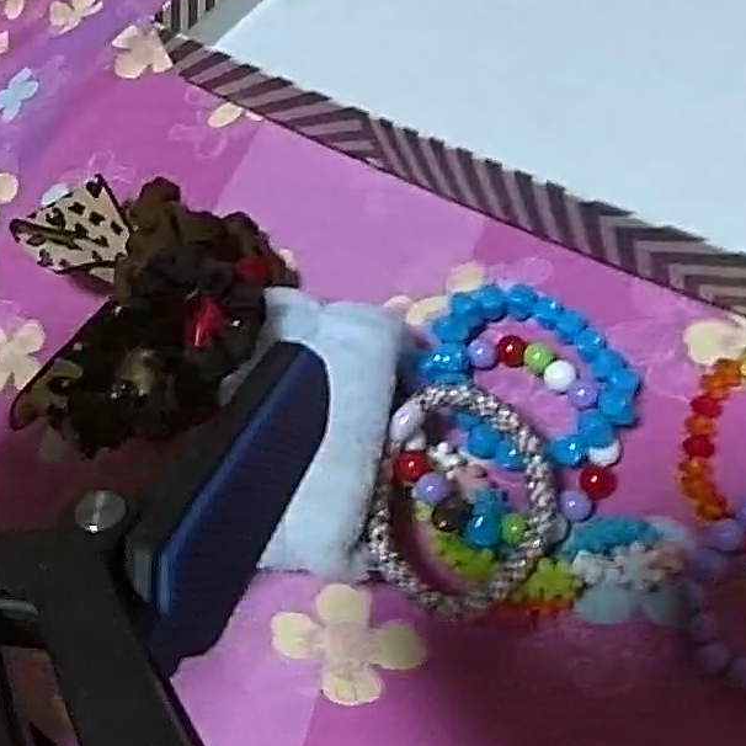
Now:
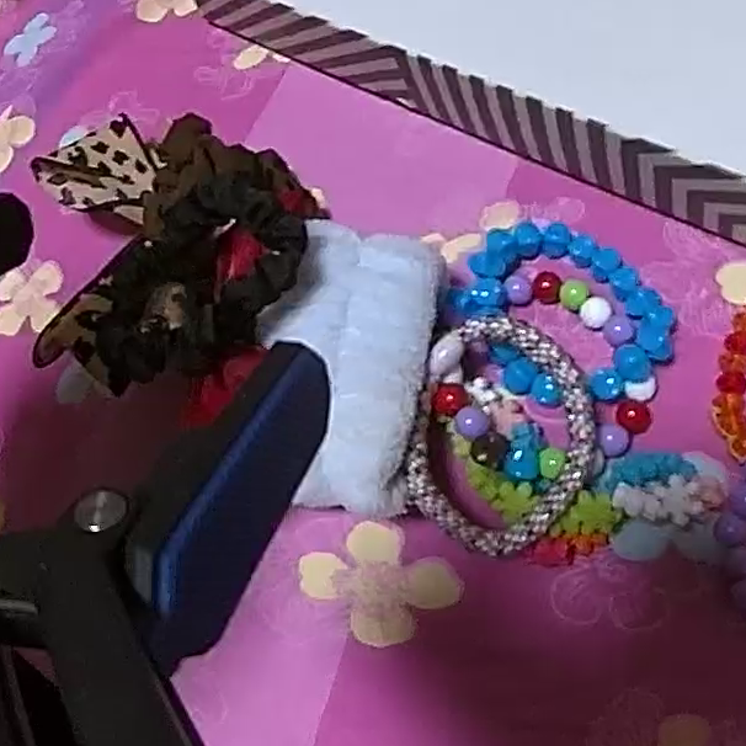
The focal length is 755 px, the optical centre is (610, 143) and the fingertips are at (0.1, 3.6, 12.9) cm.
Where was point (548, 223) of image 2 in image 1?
[513, 285]
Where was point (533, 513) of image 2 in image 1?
[493, 580]
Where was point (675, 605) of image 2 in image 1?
[639, 668]
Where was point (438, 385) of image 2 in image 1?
[400, 452]
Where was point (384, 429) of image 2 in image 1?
[345, 496]
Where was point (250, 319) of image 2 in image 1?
[212, 387]
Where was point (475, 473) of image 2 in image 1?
[437, 539]
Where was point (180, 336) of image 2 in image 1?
[146, 403]
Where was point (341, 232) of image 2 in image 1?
[301, 300]
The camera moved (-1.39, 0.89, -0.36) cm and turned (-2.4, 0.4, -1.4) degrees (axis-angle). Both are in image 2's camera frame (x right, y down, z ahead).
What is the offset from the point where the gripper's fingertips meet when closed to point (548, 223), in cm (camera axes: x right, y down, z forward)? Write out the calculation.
Same point in image 1: (513, 285)
Lens distortion: small
Without the rotation = (513, 285) rotated by (2.4, -0.4, 1.4) degrees = (505, 250)
Disparity in x = 505 − 548 = -43 px
Pixels from centre = 505 − 610 = -105 px
Depth = (focal length × move right − pixels from centre × move ahead) / disparity = (755 × (-1.39) − (-105) × (-0.36)) / (-43) = (-1049.45 − 37.8) / (-43) = -1087.25 / (-43) = 25.3 cm
Right of the camera = (x − centre x) × depth / focal length = (548 − 610) × 25.3 / 755 = -2.1 cm
Down from the camera = (y − centre y) × depth / focal length = (223 − 143) × 25.3 / 755 = 2.7 cm
From the fingertips = (right, down, depth) − fingertips = (-2.1, 2.7, 25.3) − (0.1, 3.6, 12.9) = (-2.2, -0.9, 12.4) cm
Between the fingers? no
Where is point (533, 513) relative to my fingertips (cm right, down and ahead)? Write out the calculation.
Same point in image 1: (493, 580)
Lens distortion: too large to triangulate
Depth by eye ≈ 17.4 cm
Right of the camera ≈ -1.9 cm
Down from the camera ≈ 9.4 cm
From the fingertips = (right, down, depth) − fingertips = (-1.9, 9.4, 17.4) − (0.1, 3.6, 12.9) = (-2.0, 5.8, 4.5) cm
Between the fingers? no
